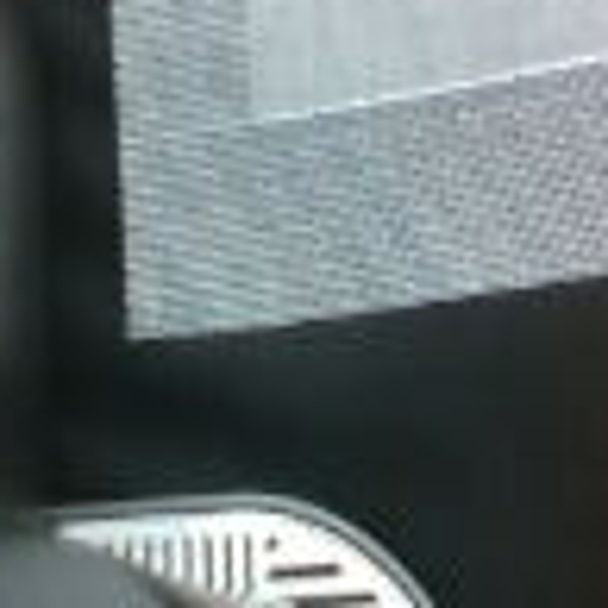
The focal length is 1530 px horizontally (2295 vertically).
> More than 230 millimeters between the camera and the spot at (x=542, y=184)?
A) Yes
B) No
A
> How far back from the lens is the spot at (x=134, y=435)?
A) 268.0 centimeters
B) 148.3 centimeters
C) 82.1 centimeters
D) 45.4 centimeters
D
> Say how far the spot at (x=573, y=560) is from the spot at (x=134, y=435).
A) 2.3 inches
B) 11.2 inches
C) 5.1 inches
C
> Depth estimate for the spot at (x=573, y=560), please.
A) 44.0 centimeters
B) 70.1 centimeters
A
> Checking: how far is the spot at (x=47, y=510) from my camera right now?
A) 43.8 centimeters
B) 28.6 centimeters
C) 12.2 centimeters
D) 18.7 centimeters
A
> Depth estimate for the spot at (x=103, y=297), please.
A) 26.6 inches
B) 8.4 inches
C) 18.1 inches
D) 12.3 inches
C
